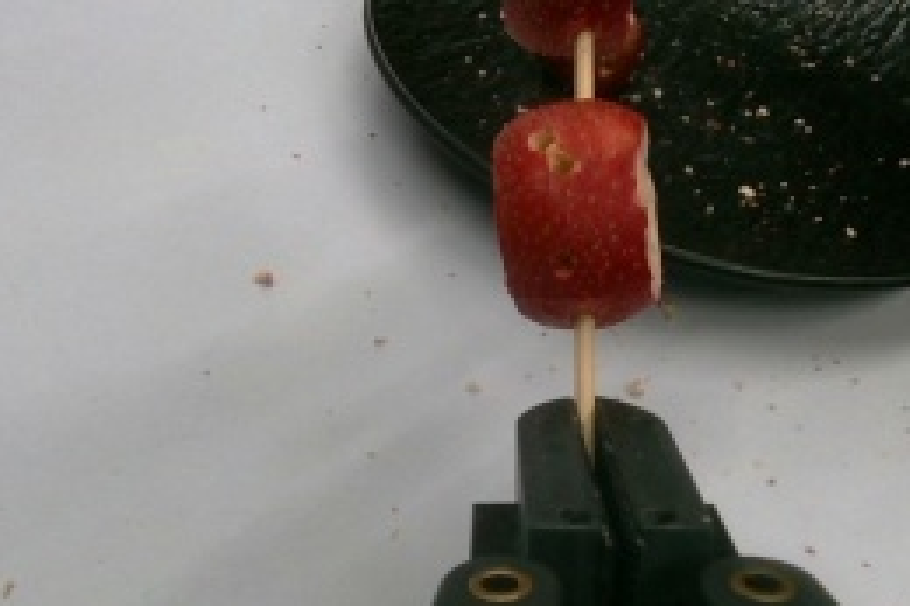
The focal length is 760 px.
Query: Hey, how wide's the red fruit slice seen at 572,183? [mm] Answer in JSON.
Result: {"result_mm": 17}
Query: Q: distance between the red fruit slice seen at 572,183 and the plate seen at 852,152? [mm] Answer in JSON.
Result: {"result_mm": 185}
